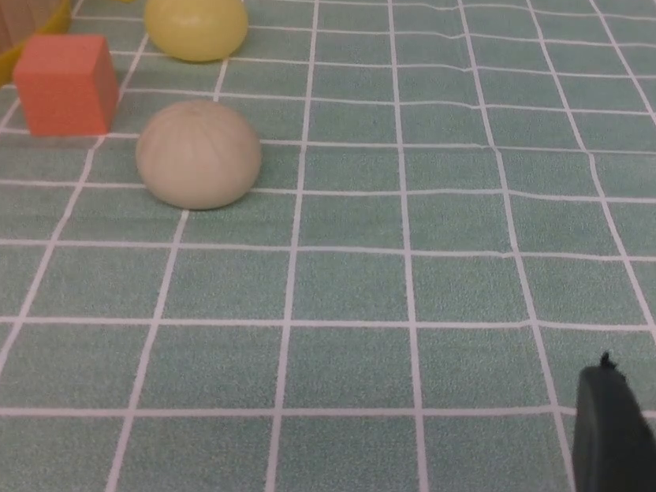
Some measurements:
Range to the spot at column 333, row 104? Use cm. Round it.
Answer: 39 cm.
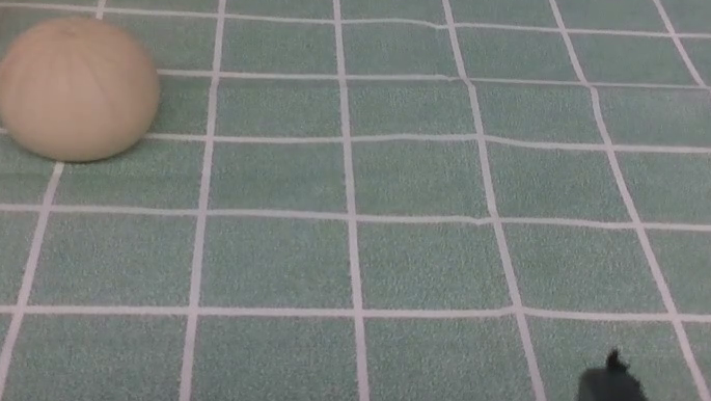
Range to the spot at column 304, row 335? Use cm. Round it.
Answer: 27 cm.
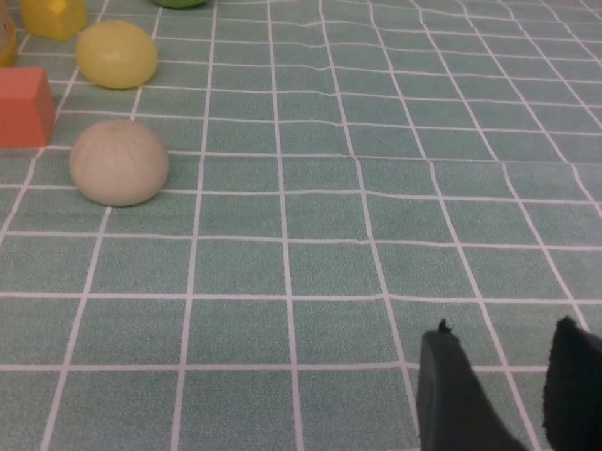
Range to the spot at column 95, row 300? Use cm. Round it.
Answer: 26 cm.
